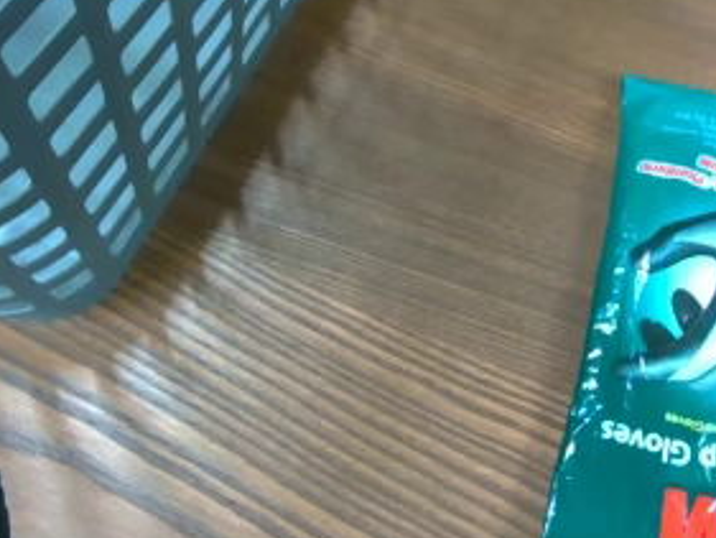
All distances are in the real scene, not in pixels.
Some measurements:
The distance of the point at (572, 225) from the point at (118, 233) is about 20.8 cm.
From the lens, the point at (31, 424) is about 36.0 cm away.
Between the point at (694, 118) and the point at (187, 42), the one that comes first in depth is the point at (187, 42).
